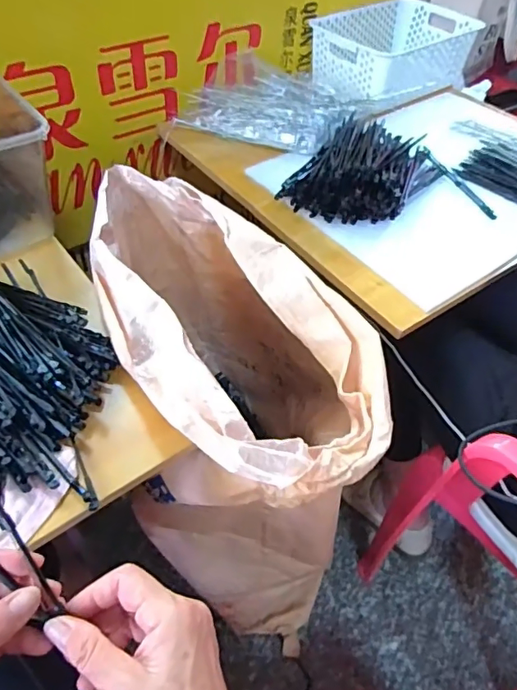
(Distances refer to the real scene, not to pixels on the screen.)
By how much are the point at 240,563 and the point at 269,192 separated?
21.19 inches

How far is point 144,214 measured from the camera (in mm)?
645

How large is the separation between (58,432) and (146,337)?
0.368 ft

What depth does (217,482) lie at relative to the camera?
46.0 cm

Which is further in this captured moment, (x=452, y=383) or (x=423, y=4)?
(x=423, y=4)

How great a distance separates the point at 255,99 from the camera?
33.44 inches

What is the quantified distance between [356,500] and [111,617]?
2.229 feet

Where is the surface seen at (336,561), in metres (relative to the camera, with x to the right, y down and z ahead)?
(0.136, 0.380, 0.897)

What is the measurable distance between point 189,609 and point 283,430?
62.6cm

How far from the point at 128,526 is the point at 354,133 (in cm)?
73.7

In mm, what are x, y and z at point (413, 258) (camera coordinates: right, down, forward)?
(208, -116, 686)

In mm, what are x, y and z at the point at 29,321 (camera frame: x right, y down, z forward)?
(-214, -22, 478)

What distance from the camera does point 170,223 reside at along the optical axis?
24.67 inches

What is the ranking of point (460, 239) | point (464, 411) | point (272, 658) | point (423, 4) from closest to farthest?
point (464, 411)
point (460, 239)
point (272, 658)
point (423, 4)

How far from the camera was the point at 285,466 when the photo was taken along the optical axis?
40.4 centimetres

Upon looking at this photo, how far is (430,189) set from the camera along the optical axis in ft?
2.516

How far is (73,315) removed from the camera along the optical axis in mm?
478

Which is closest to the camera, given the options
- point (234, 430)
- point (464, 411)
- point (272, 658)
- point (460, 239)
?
point (234, 430)

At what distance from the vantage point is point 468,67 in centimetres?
109.4

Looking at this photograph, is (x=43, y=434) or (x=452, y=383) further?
(x=452, y=383)

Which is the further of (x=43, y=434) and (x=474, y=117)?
(x=474, y=117)

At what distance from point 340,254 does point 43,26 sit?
62.2 cm

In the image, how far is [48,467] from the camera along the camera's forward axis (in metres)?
0.408
